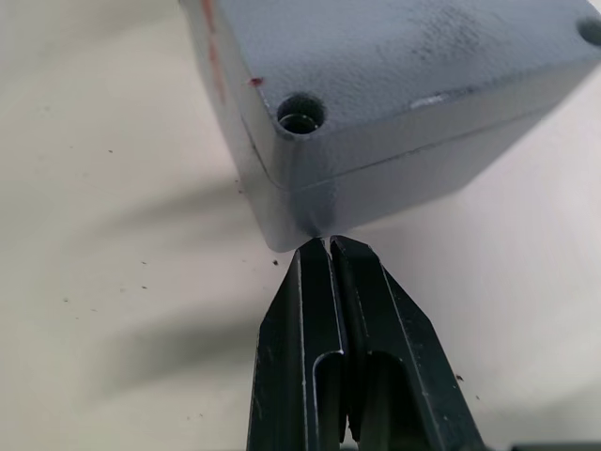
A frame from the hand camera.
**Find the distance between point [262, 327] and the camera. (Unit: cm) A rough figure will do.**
7 cm

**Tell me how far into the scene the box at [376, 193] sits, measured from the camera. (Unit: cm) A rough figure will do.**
9 cm

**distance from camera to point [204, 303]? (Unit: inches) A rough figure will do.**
4 in

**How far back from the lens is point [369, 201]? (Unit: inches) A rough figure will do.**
4 in

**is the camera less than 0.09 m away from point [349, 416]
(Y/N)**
Y

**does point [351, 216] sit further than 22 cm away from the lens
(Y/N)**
N

